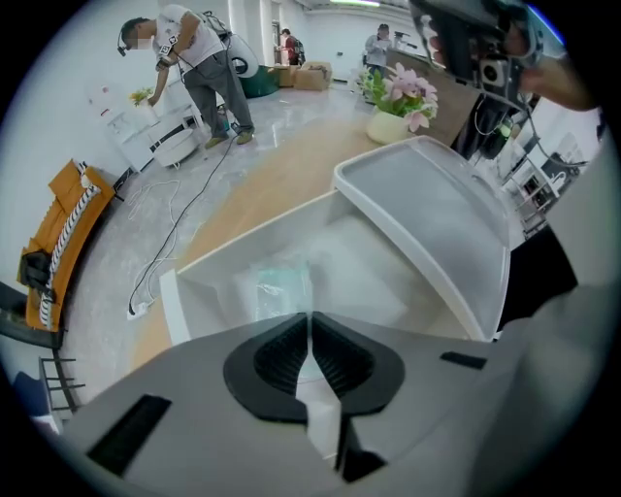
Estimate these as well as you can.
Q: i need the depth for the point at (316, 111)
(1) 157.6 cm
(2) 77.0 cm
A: 1
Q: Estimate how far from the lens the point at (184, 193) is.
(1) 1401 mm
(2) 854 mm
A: 2
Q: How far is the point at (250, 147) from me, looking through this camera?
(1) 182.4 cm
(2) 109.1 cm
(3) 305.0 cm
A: 2
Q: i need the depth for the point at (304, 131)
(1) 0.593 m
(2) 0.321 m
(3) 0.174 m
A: 2
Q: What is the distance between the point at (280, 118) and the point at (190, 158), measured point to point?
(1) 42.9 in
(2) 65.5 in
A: 1
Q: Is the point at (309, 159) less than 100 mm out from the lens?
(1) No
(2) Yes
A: 1
